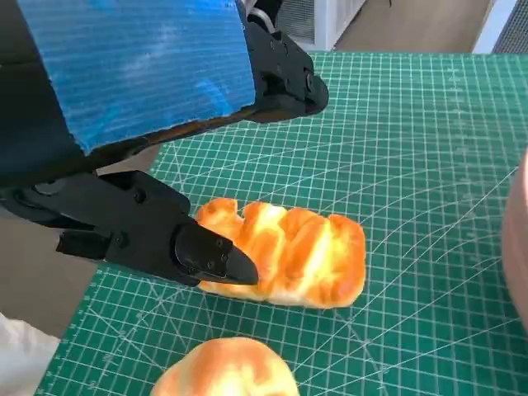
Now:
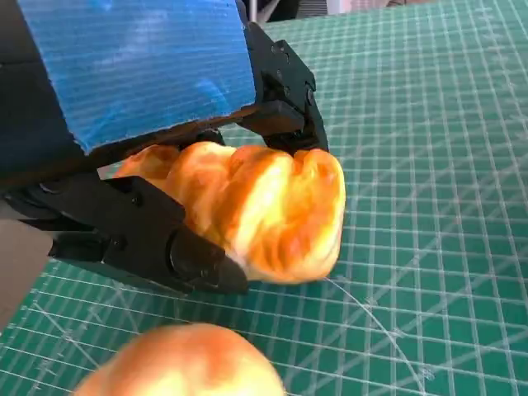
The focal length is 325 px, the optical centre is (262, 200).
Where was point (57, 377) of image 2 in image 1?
[119, 367]
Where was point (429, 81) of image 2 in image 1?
[405, 137]
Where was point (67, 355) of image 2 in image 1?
[124, 350]
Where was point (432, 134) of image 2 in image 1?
[403, 188]
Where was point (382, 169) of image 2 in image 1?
[363, 214]
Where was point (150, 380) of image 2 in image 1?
[218, 379]
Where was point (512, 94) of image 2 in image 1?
[464, 159]
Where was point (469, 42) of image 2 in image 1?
[439, 103]
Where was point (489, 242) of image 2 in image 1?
[433, 280]
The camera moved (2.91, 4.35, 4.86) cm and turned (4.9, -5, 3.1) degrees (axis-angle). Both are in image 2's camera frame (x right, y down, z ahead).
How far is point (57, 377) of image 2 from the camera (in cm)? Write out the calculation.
Same point in image 1: (119, 367)
Lens distortion: small
Corrected for the turn = (119, 367) rotated by (-4.9, 5, -3.1) degrees = (156, 404)
Shift in x = 156 - 57 = 99 px
Pixels from centre = 156 - 262 = -106 px
Depth = (focal length · move right - pixels from centre · move ahead) / shift = (325 · 2.91 - (-106) · 4.86) / 99 = (945.75 - (-515.16)) / 99 = 1460.91 / 99 = 14.8 cm
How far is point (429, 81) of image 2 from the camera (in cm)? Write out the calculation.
Same point in image 1: (405, 137)
Lens distortion: small
Corrected for the turn = (405, 137) rotated by (-4.9, 5, -3.1) degrees = (435, 155)
Shift in y = 155 - 81 = 74 px
Pixels from centre = 155 - 200 = -45 px
Depth = (focal length · move down - pixels from centre · move ahead) / shift = (325 · 4.35 - (-45) · 4.86) / 74 = (1413.75 - (-218.7)) / 74 = 1632.45 / 74 = 22.1 cm
